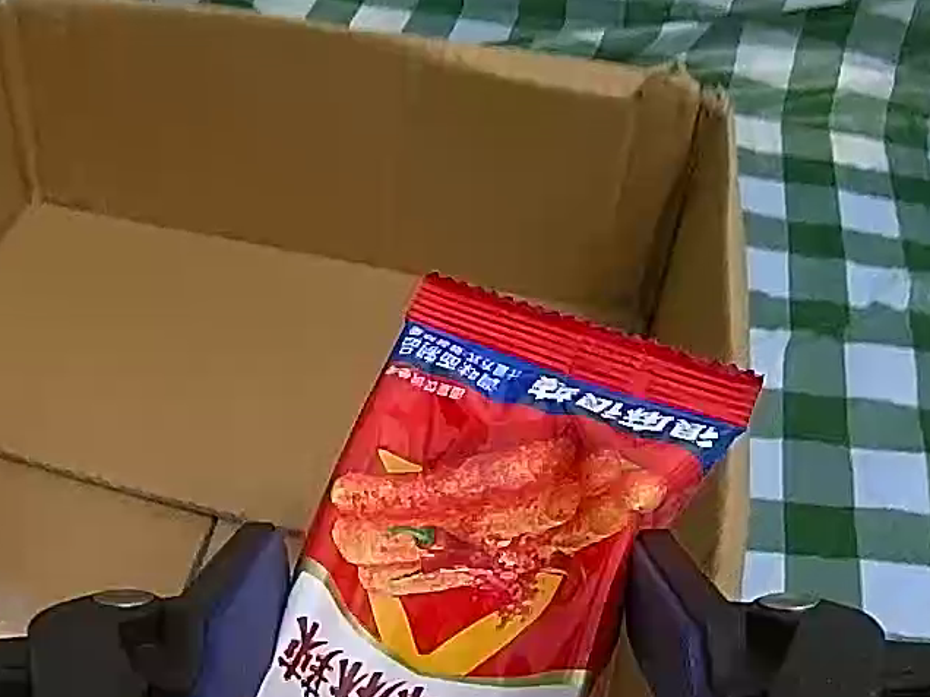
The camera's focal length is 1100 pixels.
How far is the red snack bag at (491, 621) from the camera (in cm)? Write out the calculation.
True span ~ 4.3 cm
Opposite edges: (304, 535), (600, 671)
Apparent span = sqrt((600 - 304)**2 + (671 - 535)**2) = 326 px
Distance = focal length * true span / apparent span = 1100 * 4.3 / 326 = 14.5 cm
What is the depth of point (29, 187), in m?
0.435
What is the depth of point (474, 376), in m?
0.165
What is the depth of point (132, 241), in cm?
42.7
